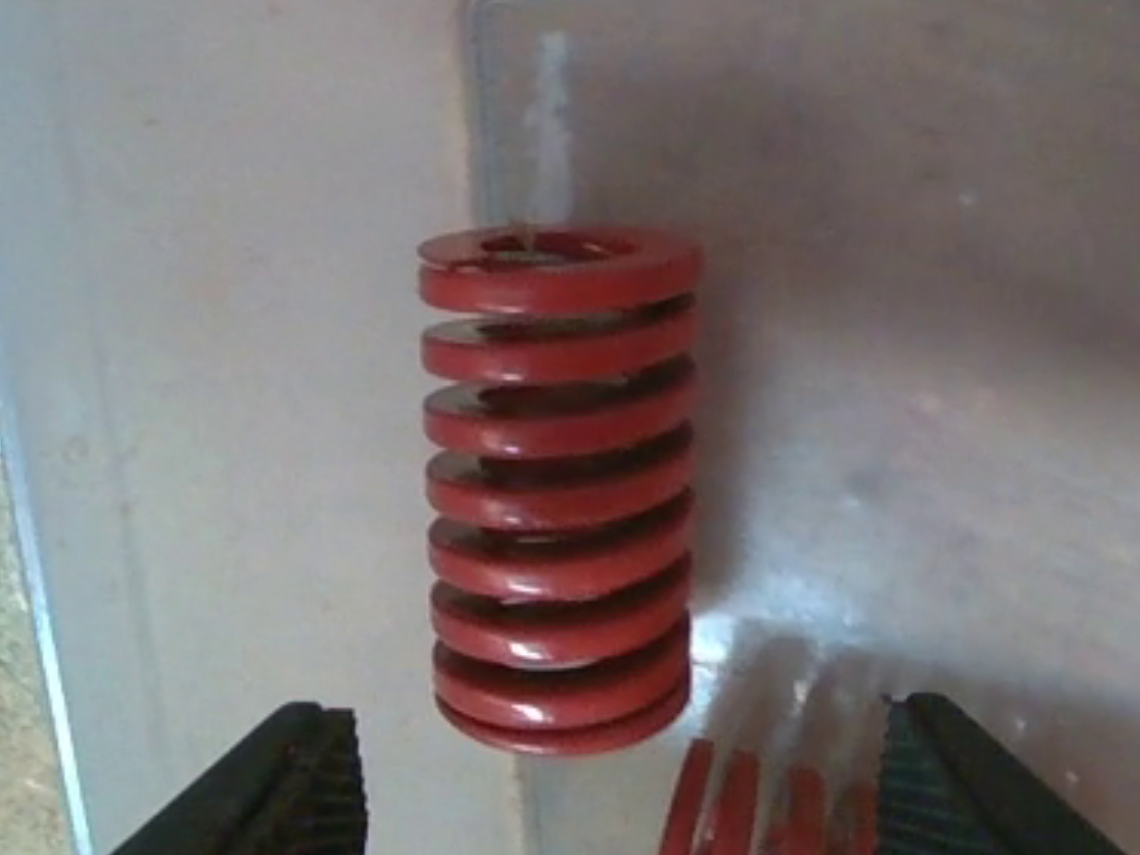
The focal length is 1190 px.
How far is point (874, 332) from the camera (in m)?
0.136
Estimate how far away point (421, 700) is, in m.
0.165
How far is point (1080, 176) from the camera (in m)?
0.126
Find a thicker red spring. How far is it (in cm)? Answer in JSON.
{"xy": [556, 479], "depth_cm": 12.0}
